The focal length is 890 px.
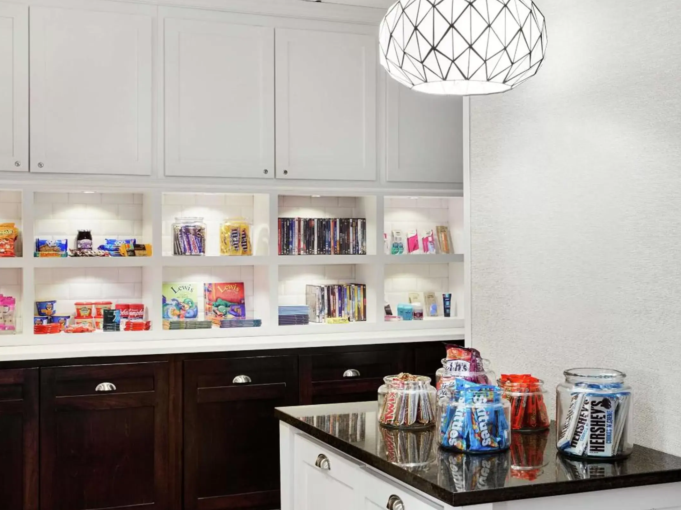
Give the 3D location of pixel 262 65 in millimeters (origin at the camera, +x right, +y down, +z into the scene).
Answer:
(-395, -968, 4552)

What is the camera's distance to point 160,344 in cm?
423

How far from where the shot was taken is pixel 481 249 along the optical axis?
2.93 m

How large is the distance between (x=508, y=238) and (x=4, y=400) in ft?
7.74

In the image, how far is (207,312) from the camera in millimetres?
4754

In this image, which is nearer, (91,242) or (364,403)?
(364,403)

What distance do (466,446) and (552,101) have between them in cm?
109

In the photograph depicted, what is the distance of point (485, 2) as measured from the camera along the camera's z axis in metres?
2.10

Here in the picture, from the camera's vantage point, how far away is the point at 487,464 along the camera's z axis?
2.02m

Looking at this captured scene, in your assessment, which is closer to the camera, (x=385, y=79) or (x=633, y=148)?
(x=633, y=148)

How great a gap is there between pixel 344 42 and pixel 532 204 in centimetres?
232

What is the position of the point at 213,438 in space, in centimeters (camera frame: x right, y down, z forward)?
(-60, 87, 424)

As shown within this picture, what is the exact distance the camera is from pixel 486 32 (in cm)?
211

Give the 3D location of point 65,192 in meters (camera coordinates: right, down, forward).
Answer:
(-1.38, -0.31, 4.51)

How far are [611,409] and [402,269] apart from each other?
10.2 ft

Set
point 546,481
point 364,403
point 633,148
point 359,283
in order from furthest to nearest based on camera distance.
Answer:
point 359,283 → point 364,403 → point 633,148 → point 546,481

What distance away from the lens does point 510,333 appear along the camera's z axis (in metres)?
2.79

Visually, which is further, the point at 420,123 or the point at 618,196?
the point at 420,123

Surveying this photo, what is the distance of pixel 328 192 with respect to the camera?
15.4ft

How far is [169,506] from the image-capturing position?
4172 mm

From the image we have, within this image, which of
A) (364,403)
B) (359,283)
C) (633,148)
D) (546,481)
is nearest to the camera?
(546,481)

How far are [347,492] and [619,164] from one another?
1.12 meters

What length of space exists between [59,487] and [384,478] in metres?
2.35
